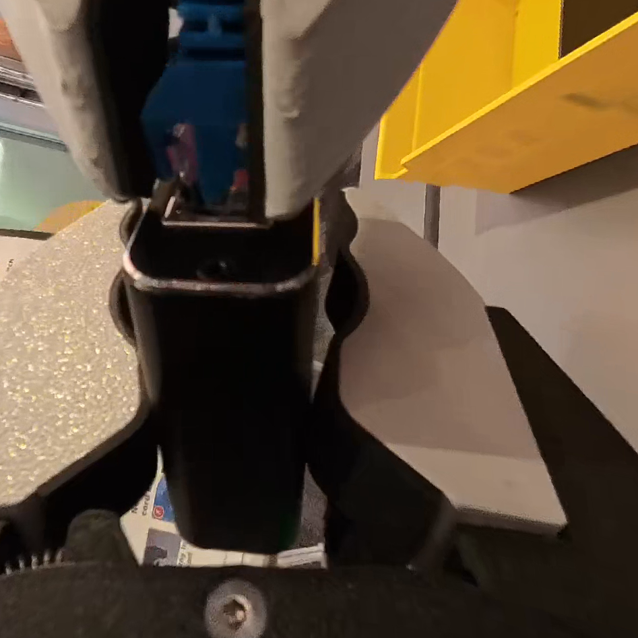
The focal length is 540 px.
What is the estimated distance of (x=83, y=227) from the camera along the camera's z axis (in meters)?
0.102

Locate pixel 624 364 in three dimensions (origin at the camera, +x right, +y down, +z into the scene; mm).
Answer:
(155, 18, 319)

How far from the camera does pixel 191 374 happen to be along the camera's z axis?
0.065m

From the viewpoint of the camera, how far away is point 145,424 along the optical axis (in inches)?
2.85

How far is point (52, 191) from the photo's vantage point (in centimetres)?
411.3

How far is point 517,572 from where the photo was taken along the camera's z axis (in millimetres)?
65

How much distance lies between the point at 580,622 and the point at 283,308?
4.2 cm

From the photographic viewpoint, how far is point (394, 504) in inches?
2.86

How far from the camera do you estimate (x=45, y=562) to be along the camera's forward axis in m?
0.067

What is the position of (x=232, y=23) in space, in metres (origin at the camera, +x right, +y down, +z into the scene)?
(-0.009, -0.030, 0.050)

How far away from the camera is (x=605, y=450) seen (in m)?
0.079

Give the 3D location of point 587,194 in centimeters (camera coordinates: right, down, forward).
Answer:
(16.1, -8.2, 35.4)

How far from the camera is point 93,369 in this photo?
77mm
